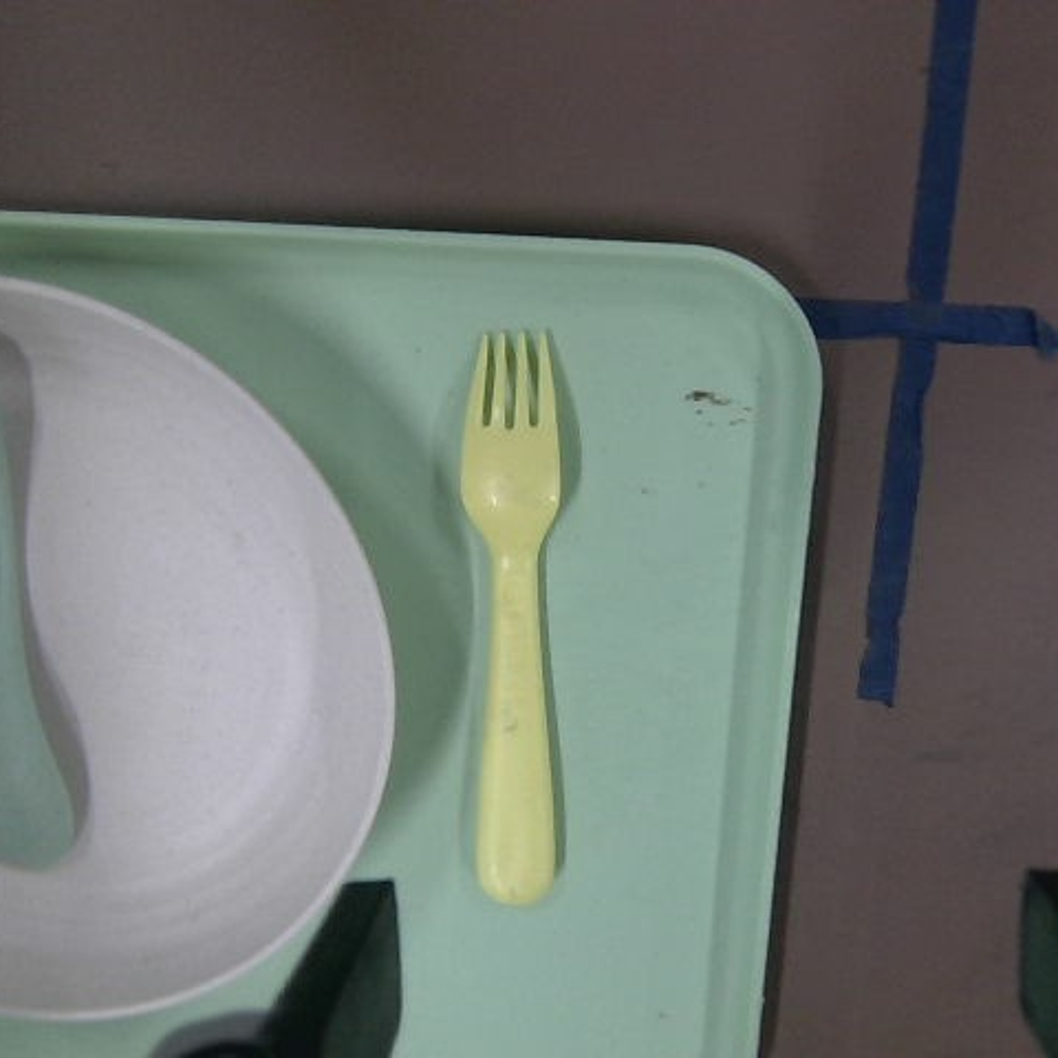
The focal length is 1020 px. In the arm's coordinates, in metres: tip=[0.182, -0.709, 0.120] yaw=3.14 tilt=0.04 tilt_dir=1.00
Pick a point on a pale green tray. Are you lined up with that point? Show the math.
Pale green tray: at (347, 325)
Spot straight below the gripper: (686, 684)
Gap right in the image ~ -0.085 m
Gap up in the image ~ 0.098 m
Image right, in the arm's axes = (cos(yaw), sin(yaw)) = (cos(3.14), sin(3.14)) = (-1.000, 0.002)
Image up, in the arm's axes = (-sin(yaw), cos(yaw)) = (-0.002, -1.000)
Move = gap right * image right + gap up * image up = -0.085 * (-1.000, 0.002) + 0.098 * (-0.002, -1.000) = (0.085, -0.098) m
New position = tip + move = (0.182, -0.709) + (0.085, -0.098) = (0.267, -0.807) m
Distance to move = sqrt(0.085**2 + (-0.098)**2) = 0.130 m
Lined up (within 0.02 m)? 0.130 >= 0.02, so no
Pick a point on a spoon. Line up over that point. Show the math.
Spoon: at (3, 792)
Spot straight below the gripper: (686, 684)
Gap right in the image ~ -0.191 m
Gap up in the image ~ -0.027 m
Image right, in the arm's axes = (cos(yaw), sin(yaw)) = (cos(3.14), sin(3.14)) = (-1.000, 0.002)
Image up, in the arm's axes = (-sin(yaw), cos(yaw)) = (-0.002, -1.000)
Move = gap right * image right + gap up * image up = -0.191 * (-1.000, 0.002) + (-0.027) * (-0.002, -1.000) = (0.191, 0.027) m
New position = tip + move = (0.182, -0.709) + (0.191, 0.027) = (0.373, -0.682) m
Distance to move = sqrt(0.191**2 + 0.027**2) = 0.193 m
Lined up before moving (within 0.02 m)? 0.193 >= 0.02, so no
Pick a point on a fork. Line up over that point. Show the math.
Fork: at (508, 435)
Spot straight below the gripper: (686, 684)
Gap right in the image ~ -0.044 m
Gap up in the image ~ 0.069 m
Image right, in the arm's axes = (cos(yaw), sin(yaw)) = (cos(3.14), sin(3.14)) = (-1.000, 0.002)
Image up, in the arm's axes = (-sin(yaw), cos(yaw)) = (-0.002, -1.000)
Move = gap right * image right + gap up * image up = -0.044 * (-1.000, 0.002) + 0.069 * (-0.002, -1.000) = (0.044, -0.069) m
New position = tip + move = (0.182, -0.709) + (0.044, -0.069) = (0.226, -0.778) m
Distance to move = sqrt(0.044**2 + (-0.069)**2) = 0.082 m
Lined up before moving (within 0.02 m)? 0.082 >= 0.02, so no
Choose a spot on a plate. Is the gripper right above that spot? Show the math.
Plate: at (210, 627)
Spot straight below the gripper: (686, 684)
Gap right in the image ~ -0.128 m
Gap up in the image ~ 0.020 m
Image right, in the arm's axes = (cos(yaw), sin(yaw)) = (cos(3.14), sin(3.14)) = (-1.000, 0.002)
Image up, in the arm's axes = (-sin(yaw), cos(yaw)) = (-0.002, -1.000)
Move = gap right * image right + gap up * image up = -0.128 * (-1.000, 0.002) + 0.020 * (-0.002, -1.000) = (0.128, -0.020) m
New position = tip + move = (0.182, -0.709) + (0.128, -0.020) = (0.310, -0.729) m
Distance to move = sqrt(0.128**2 + (-0.020)**2) = 0.130 m
Lined up (within 0.02 m)? 0.130 >= 0.02, so no
